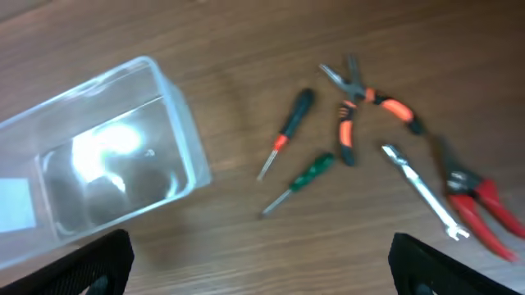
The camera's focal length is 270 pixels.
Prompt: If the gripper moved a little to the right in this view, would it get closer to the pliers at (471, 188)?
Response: yes

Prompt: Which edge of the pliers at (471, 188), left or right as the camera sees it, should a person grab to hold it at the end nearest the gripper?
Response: left

